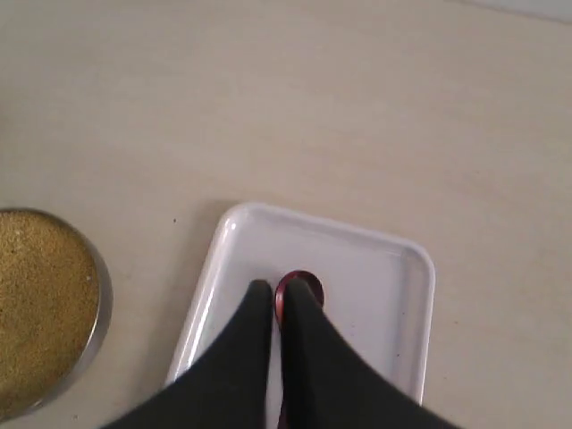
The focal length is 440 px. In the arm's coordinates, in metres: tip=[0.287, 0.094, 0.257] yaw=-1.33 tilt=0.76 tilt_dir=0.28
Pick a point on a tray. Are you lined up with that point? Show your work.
Tray: at (375, 278)
Going straight down, the gripper lands at: (286, 360)
Offset right in the image ≈ 0.080 m
Offset up in the image ≈ 0.070 m
Image right, in the arm's axes = (cos(yaw), sin(yaw)) = (cos(-1.33), sin(-1.33)) = (0.238, -0.971)
Image up, in the arm's axes = (-sin(yaw), cos(yaw)) = (0.971, 0.238)
Move = offset right × image right + offset up × image up = 0.080 × (0.238, -0.971) + 0.070 × (0.971, 0.238) = (0.087, -0.061) m
New position = tip + move = (0.287, 0.094) + (0.087, -0.061) = (0.374, 0.033) m
Distance to move = √(0.087² + (-0.061)²) = 0.106 m
Lined up (within 0.02 m)? 0.106 ≥ 0.02, so no
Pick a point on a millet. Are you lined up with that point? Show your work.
Millet: at (36, 305)
Going straight down, the gripper lands at: (286, 360)
Offset right in the image ≈ -0.189 m
Offset up in the image ≈ 0.036 m
Image right, in the arm's axes = (cos(yaw), sin(yaw)) = (cos(-1.33), sin(-1.33)) = (0.238, -0.971)
Image up, in the arm's axes = (-sin(yaw), cos(yaw)) = (0.971, 0.238)
Move = offset right × image right + offset up × image up = -0.189 × (0.238, -0.971) + 0.036 × (0.971, 0.238) = (-0.010, 0.192) m
New position = tip + move = (0.287, 0.094) + (-0.010, 0.192) = (0.277, 0.286) m
Distance to move = √((-0.010)² + 0.192²) = 0.192 m
Lined up (within 0.02 m)? 0.192 ≥ 0.02, so no
